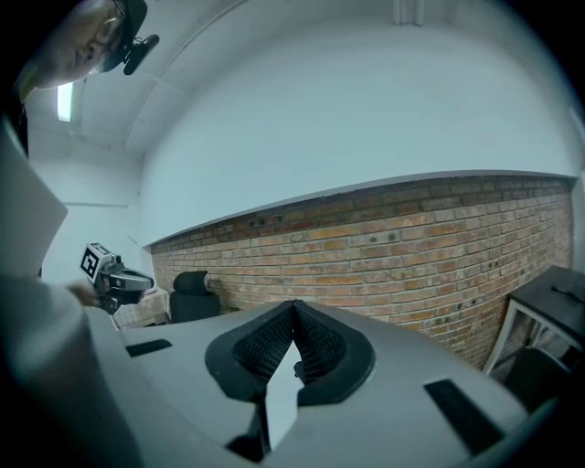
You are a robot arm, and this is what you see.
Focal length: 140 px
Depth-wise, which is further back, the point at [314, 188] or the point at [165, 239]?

point at [165, 239]

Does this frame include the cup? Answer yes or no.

No.

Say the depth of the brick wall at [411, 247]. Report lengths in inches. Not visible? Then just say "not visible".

20.0

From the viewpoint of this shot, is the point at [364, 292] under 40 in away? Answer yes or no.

Yes.

